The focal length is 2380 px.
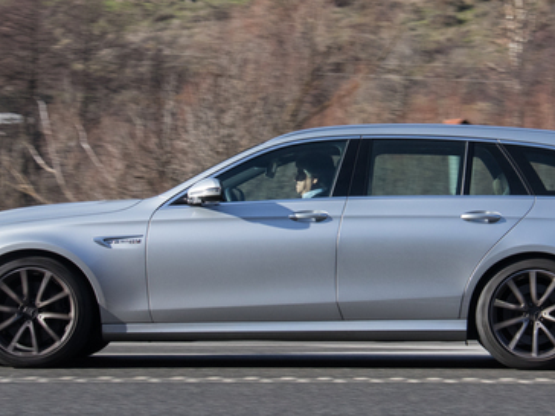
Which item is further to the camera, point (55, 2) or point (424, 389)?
point (55, 2)

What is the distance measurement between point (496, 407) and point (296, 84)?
161 ft

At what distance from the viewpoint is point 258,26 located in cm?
6811

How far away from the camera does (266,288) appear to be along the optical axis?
1471cm

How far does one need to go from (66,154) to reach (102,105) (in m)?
8.57

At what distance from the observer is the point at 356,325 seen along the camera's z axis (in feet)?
48.2

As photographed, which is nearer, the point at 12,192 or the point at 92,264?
the point at 92,264

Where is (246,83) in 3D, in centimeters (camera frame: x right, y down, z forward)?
(-78, -310, 5902)

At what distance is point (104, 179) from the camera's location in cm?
5305

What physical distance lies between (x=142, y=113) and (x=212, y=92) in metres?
1.87

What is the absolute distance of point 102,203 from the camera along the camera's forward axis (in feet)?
51.0

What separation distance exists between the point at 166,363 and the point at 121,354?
4.39 ft

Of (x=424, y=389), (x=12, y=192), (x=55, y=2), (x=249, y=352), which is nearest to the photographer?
(x=424, y=389)

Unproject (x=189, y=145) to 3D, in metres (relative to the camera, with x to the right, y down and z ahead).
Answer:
(-1.93, -1.38, 52.39)

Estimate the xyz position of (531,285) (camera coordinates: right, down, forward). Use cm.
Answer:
(157, 48, 1476)

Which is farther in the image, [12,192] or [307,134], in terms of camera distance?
[12,192]

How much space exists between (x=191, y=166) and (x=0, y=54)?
22532mm

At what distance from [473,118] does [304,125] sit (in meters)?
16.3

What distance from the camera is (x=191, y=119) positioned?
5350cm

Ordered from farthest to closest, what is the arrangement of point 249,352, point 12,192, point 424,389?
point 12,192 > point 249,352 > point 424,389

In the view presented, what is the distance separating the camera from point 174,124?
5378 cm

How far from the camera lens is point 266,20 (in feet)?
226

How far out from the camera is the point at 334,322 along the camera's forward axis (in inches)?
579
